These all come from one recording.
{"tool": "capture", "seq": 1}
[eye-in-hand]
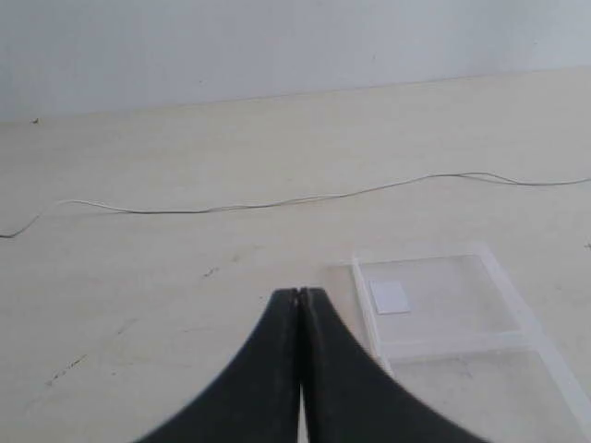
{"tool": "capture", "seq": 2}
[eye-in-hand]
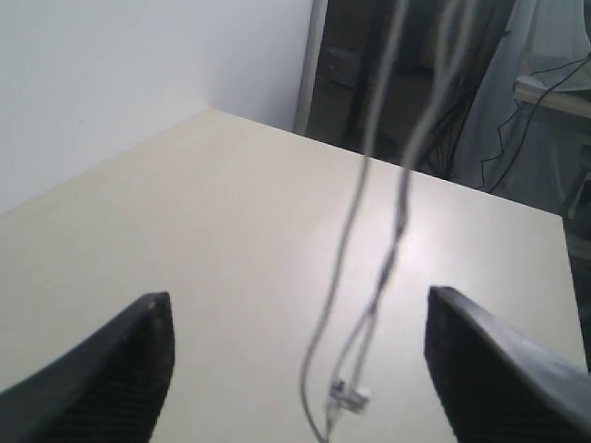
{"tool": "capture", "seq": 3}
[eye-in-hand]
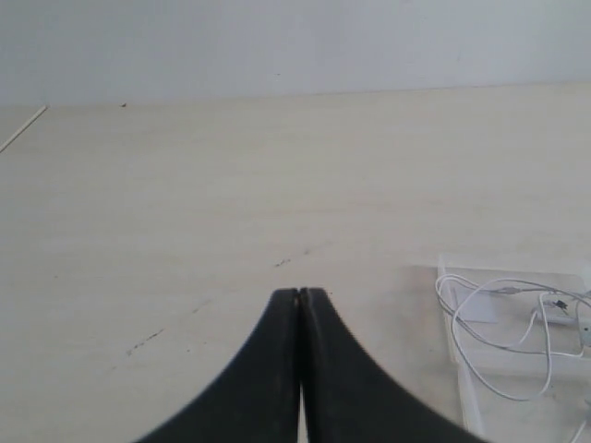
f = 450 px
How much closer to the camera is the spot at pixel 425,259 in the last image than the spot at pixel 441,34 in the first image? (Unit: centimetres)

27.2 centimetres.

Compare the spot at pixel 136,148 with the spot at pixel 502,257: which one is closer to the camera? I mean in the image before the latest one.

The spot at pixel 502,257.

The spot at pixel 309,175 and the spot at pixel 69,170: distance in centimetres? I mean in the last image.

27.6 centimetres.

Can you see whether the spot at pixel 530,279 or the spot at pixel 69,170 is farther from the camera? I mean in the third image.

The spot at pixel 69,170.

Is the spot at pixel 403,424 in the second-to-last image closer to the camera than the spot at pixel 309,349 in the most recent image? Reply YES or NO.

NO.

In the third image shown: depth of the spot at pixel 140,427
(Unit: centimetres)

27.6 centimetres.

